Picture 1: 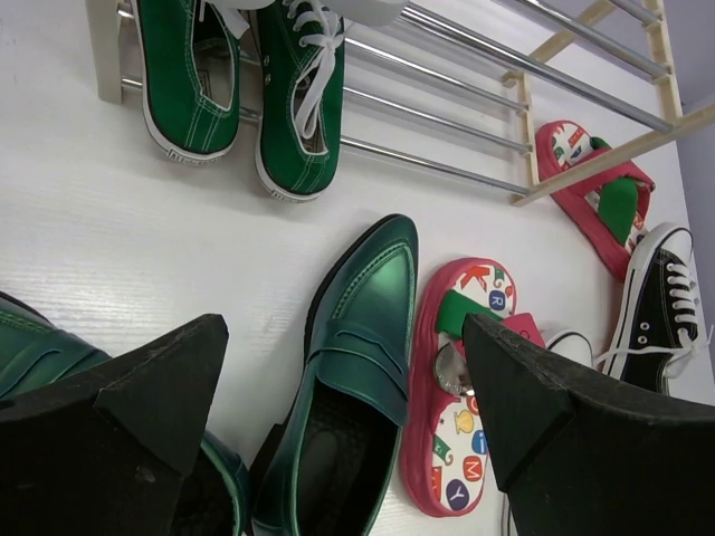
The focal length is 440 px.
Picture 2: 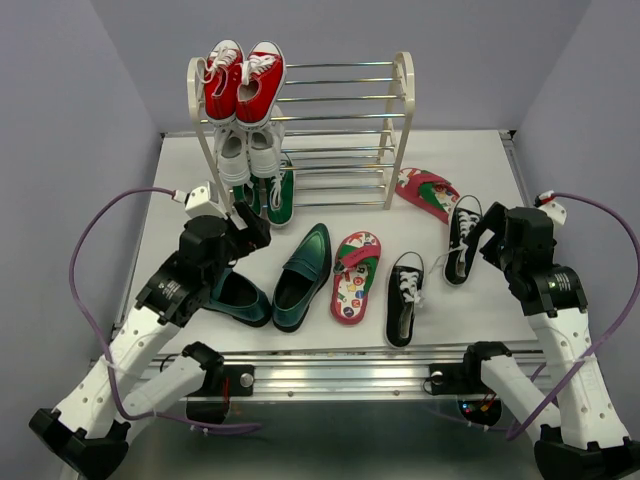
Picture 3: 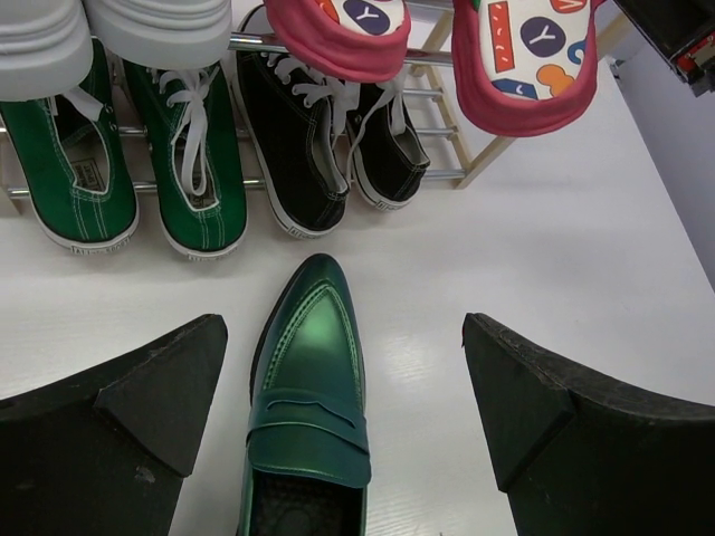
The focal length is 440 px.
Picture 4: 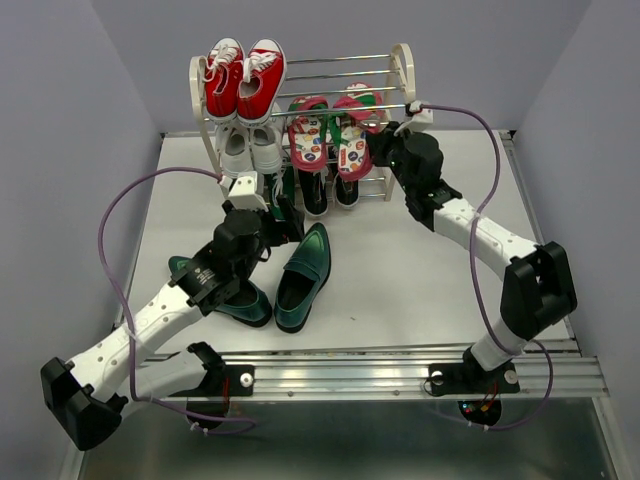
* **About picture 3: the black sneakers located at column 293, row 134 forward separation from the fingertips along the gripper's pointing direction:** 24.7 centimeters
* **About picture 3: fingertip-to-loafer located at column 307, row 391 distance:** 18.1 centimeters
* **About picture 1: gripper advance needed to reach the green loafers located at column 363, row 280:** 14.8 centimeters
